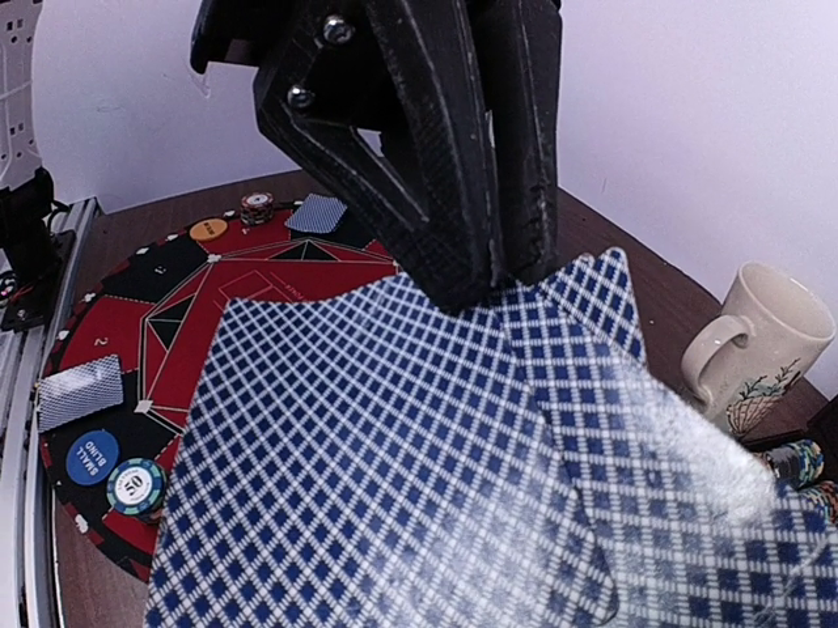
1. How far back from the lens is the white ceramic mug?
About 23.1 cm
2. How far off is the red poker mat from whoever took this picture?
About 38.2 cm
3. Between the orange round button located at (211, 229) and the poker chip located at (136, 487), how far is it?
About 35.4 cm
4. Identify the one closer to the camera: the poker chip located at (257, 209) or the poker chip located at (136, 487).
The poker chip located at (136, 487)
